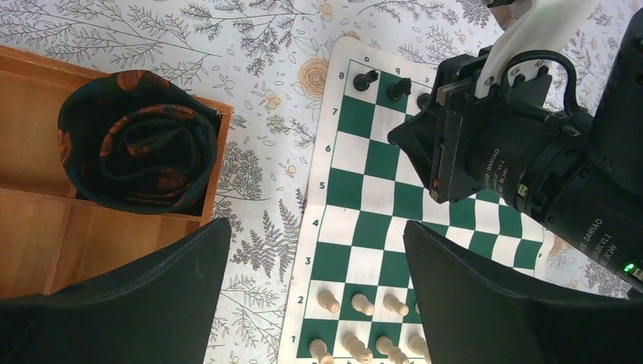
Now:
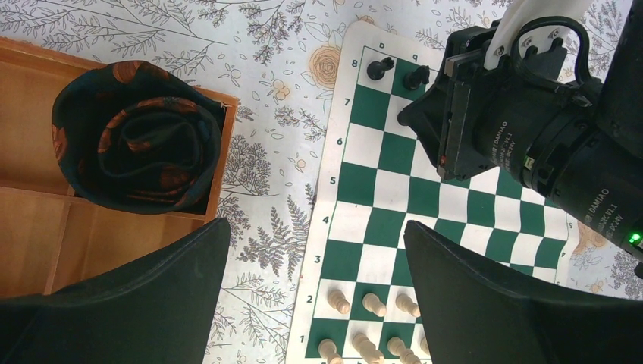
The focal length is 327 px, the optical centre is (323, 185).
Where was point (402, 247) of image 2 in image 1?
[390, 249]
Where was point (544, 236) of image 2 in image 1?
[521, 238]
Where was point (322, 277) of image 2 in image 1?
[312, 278]
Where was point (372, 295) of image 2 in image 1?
[361, 295]
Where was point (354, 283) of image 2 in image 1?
[343, 284]
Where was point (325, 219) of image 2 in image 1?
[315, 222]
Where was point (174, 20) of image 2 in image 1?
[171, 33]
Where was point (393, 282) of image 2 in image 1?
[380, 283]
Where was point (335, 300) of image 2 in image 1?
[325, 300]
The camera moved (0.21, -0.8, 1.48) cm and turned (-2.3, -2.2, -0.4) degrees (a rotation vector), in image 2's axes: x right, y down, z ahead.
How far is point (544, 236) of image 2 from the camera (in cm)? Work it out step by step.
Match in image 1: (521, 238)
Lens distortion: small
Corrected for the turn = (521, 238) rotated by (2.3, 2.2, 0.4) degrees = (537, 227)
Disparity in y = 227 - 236 = -9 px, too small to triangulate
Estimated depth ≈ 37.6 cm
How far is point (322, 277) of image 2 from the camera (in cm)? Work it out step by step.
Match in image 1: (312, 278)
Lens distortion: small
Corrected for the turn = (312, 278) rotated by (2.3, 2.2, 0.4) degrees = (324, 264)
Disparity in y = 264 - 277 = -13 px
Pixels from centre = 264 - 185 = 79 px
Depth = (focal length * move down - pixels from centre * move ahead) / disparity = (327 * (-0.8) - 79 * 1.48) / (-13) = (-261.6 - 116.92) / (-13) = -378.52 / (-13) = 29.1 cm
